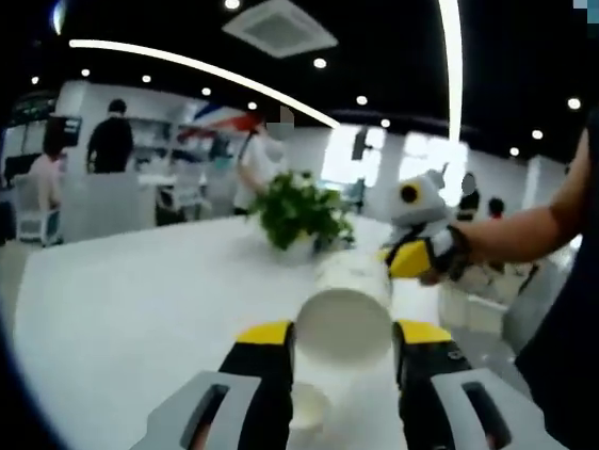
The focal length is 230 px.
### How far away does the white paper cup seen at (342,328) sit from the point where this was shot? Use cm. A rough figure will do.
12 cm

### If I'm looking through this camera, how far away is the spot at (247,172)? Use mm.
1511 mm

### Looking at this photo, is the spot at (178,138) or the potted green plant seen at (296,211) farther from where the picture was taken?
the spot at (178,138)

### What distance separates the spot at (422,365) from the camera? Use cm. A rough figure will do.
6 cm

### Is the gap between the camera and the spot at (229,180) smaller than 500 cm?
yes

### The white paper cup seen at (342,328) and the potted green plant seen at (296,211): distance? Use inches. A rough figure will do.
25 in

